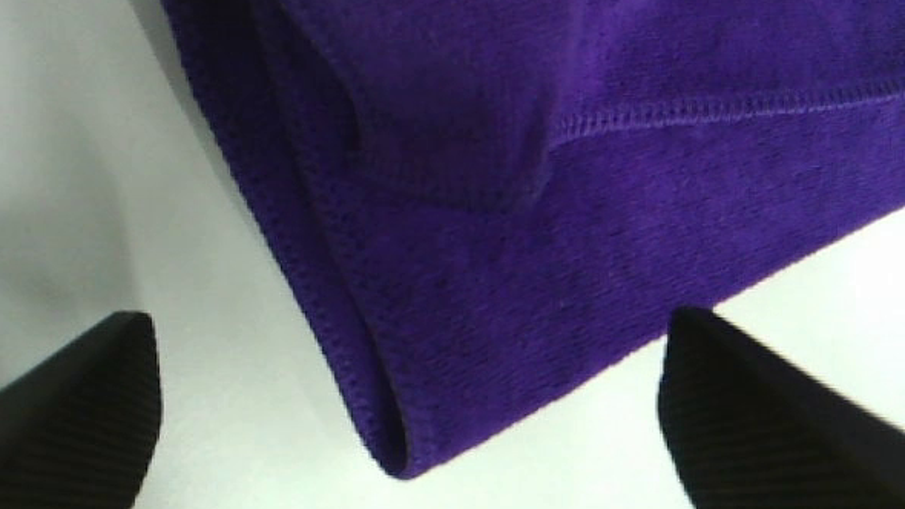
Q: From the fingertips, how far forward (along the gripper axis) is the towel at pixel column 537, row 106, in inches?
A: Approximately 1.6in.
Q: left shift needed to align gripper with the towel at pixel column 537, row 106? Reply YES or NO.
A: NO.
